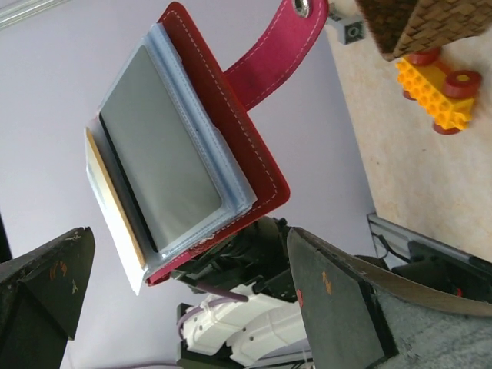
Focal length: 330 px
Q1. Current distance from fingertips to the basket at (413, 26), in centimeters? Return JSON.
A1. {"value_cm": 24.6}

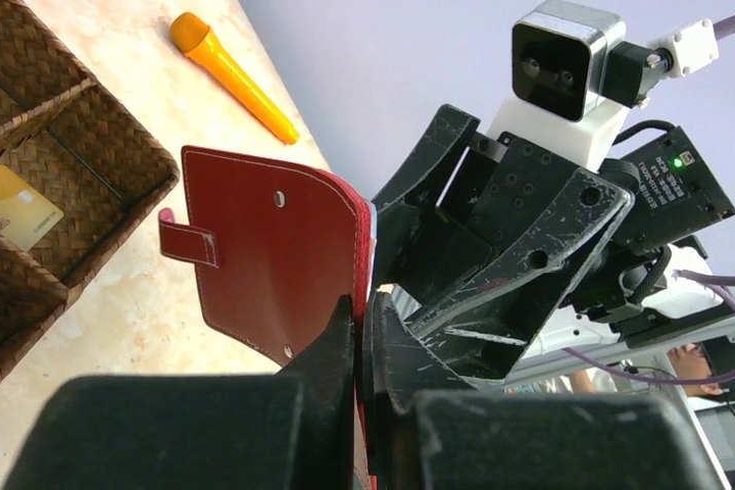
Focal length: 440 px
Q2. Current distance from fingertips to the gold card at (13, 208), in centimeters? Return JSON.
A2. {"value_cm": 31.8}

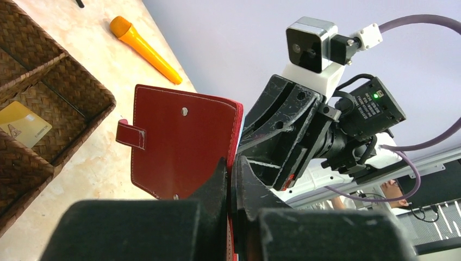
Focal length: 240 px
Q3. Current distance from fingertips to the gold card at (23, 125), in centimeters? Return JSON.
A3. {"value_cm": 33.1}

